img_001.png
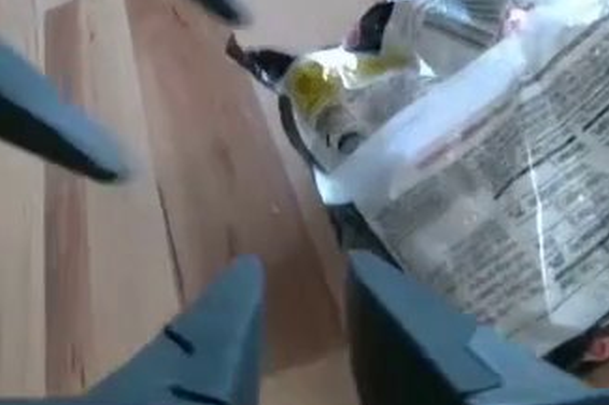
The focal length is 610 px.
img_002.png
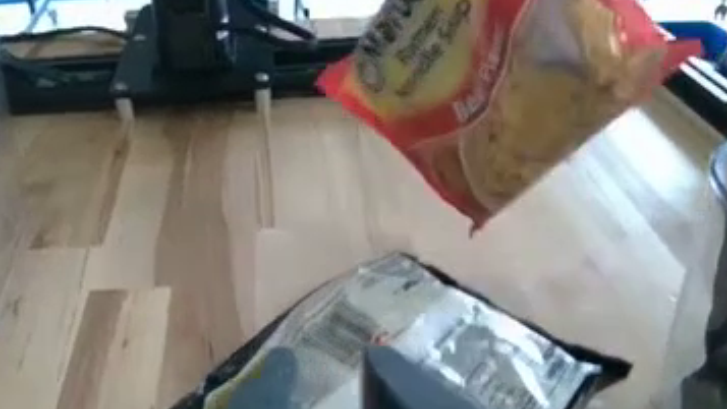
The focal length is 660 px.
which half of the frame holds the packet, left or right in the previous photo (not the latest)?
Right

